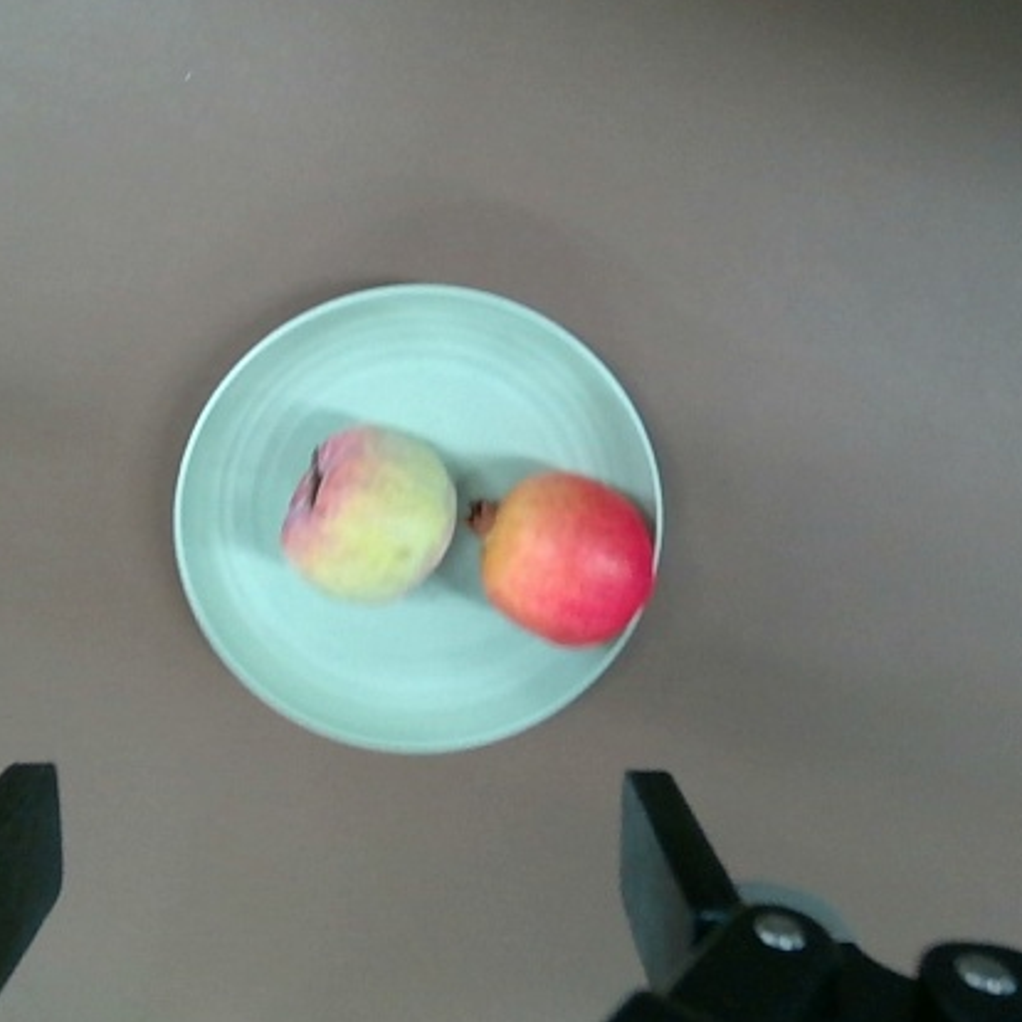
After a horizontal mirror of the image, is the red apple-like fruit at pixel (569, 554) found to the left or right of the pale peach?
(1) left
(2) right
(1)
Does a push to the right in the image carry the pale peach toward or away from the red apple-like fruit at pixel (569, 554)?
(1) toward
(2) away from
(1)
